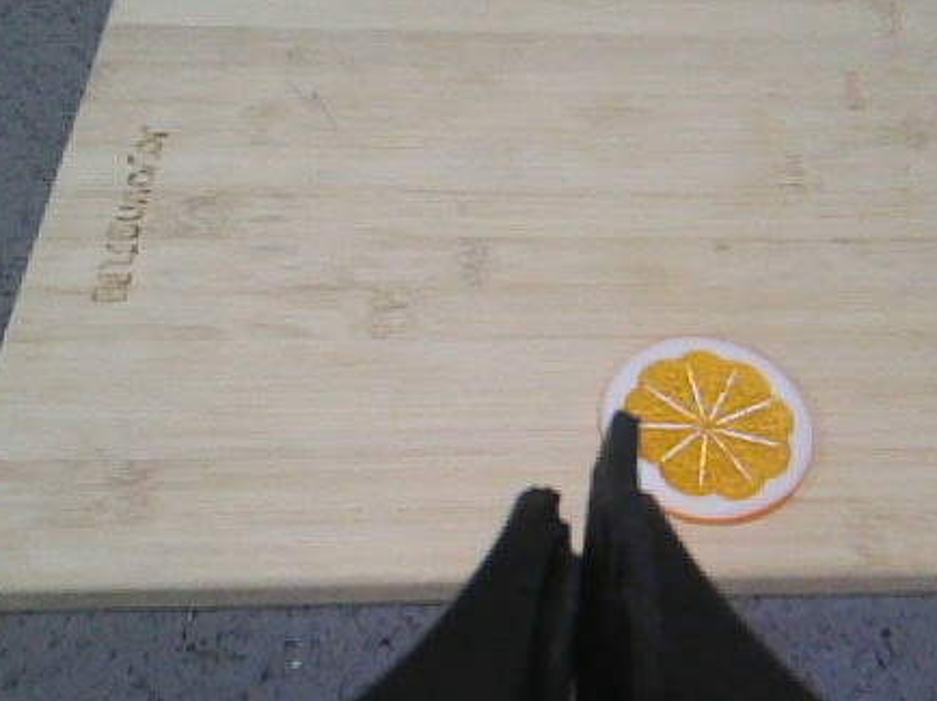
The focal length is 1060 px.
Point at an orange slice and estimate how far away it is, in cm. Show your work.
Location: (713, 430)
Endpoints: (637, 354), (785, 502)
Apparent size = sqrt((785 - 637)**2 + (502 - 354)**2) = 209 px
Physical size ~ 5.8 cm
Distance = focal length * physical size / apparent size = 1060 * 5.8 / 209 = 29.4 cm
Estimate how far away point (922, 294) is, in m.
0.321
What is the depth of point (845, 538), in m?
0.274
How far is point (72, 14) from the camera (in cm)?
39.9
